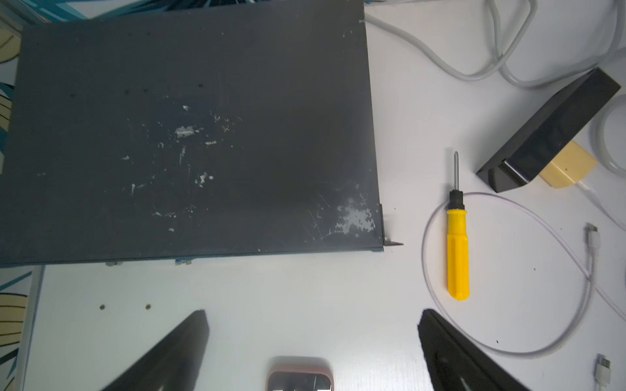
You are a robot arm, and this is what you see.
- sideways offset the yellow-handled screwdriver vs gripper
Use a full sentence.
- The left-right offset of the yellow-handled screwdriver with respect to the end effector is 0.163 m to the right.
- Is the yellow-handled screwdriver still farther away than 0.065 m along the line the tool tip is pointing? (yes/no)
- yes
